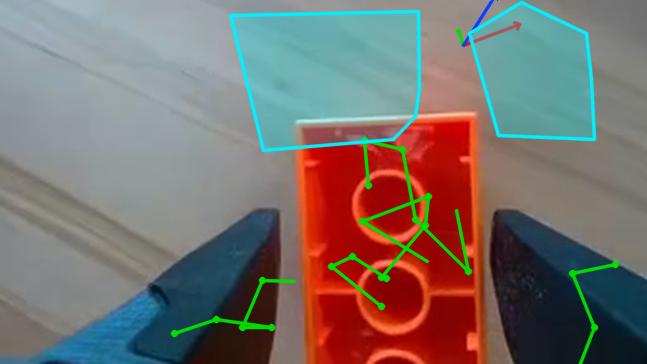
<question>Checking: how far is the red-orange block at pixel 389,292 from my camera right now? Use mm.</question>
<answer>about 117 mm</answer>
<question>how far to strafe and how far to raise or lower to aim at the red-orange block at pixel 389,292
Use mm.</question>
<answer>left 1 mm and down 12 mm</answer>
